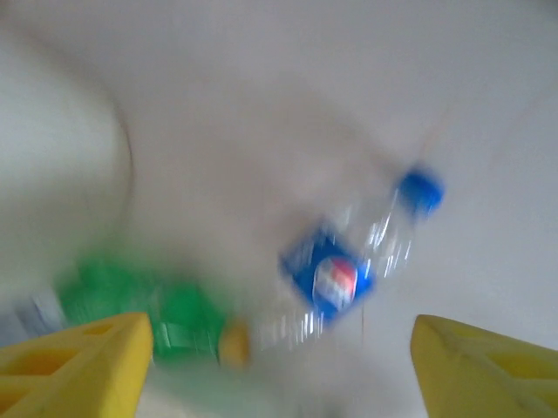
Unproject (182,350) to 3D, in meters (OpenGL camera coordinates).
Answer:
(-0.068, -0.102, -0.246)

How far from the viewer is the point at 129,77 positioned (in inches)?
12.84

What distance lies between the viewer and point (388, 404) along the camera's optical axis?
0.808ft

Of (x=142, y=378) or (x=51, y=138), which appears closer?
(x=142, y=378)

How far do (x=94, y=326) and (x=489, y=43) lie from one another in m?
0.292

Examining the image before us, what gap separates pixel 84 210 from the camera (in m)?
0.270

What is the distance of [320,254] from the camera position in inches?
8.37

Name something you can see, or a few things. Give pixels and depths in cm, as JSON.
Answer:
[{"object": "green bottle", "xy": [185, 315], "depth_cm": 24.2}]

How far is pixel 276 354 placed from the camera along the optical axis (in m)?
0.271

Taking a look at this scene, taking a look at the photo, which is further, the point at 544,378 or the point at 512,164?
the point at 512,164

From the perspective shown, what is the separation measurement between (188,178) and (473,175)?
0.739 feet

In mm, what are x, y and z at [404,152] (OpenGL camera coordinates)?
(94, 42, -253)

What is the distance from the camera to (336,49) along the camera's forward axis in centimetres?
27.2

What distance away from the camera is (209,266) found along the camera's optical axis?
291 millimetres

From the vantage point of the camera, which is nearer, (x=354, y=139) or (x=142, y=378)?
(x=142, y=378)

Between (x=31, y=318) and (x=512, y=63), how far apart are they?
0.428 metres

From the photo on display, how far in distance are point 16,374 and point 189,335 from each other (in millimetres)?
189

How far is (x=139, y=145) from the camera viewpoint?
1.045ft
